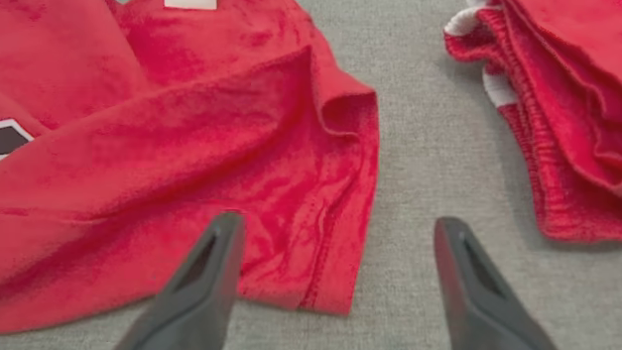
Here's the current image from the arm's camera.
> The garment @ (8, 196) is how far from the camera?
The camera is 17.6 cm from the garment @ (8, 196).
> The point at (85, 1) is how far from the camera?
The camera is 24.4 cm from the point at (85, 1).
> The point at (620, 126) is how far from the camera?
The camera is 14.9 cm from the point at (620, 126).
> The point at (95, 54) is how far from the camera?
The camera is 22.7 cm from the point at (95, 54).
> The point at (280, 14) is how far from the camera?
The camera is 26.2 cm from the point at (280, 14).
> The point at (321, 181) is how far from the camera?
The camera is 17.6 cm from the point at (321, 181).
